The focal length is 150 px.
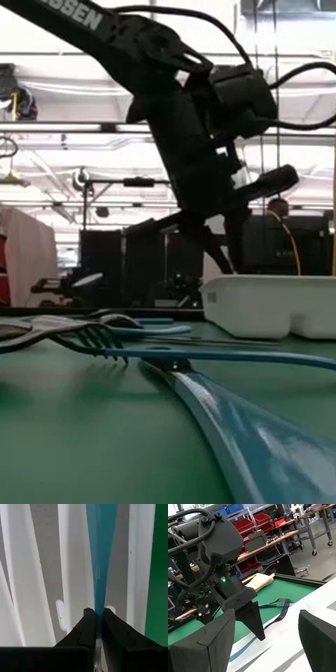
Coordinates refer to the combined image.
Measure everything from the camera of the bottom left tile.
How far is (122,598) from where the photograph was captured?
14.6 centimetres

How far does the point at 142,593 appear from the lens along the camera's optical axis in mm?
139

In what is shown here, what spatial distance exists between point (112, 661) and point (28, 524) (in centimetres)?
14.6

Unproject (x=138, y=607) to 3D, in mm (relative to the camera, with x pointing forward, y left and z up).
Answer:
(146, -53, -19)

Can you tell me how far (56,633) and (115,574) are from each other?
0.376ft

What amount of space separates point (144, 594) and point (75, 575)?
0.068 metres

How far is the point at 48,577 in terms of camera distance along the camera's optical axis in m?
0.169

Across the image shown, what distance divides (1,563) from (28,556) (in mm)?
48

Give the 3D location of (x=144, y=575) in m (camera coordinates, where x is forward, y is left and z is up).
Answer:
(0.132, -0.053, 0.011)

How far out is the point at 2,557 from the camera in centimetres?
18.5

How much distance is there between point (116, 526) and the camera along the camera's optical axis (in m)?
0.124

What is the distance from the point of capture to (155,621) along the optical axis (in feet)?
0.479

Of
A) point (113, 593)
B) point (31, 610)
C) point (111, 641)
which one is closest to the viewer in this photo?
point (111, 641)

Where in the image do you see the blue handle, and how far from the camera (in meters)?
(97, 604), 0.093 meters

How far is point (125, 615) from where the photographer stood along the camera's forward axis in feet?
0.500

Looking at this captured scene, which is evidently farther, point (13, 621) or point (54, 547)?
point (13, 621)

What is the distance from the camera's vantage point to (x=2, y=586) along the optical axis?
0.201 metres

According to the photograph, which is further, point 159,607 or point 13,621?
point 13,621
